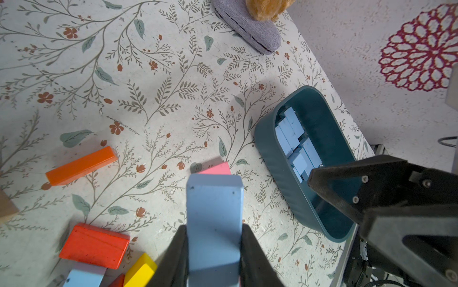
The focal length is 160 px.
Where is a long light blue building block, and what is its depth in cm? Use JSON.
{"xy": [213, 191], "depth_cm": 7.5}
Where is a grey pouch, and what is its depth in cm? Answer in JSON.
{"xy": [260, 33], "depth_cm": 32.7}
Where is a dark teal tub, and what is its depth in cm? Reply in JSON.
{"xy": [315, 213], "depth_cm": 25.5}
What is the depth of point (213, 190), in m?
0.075
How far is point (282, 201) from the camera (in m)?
0.318
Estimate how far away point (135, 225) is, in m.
0.209
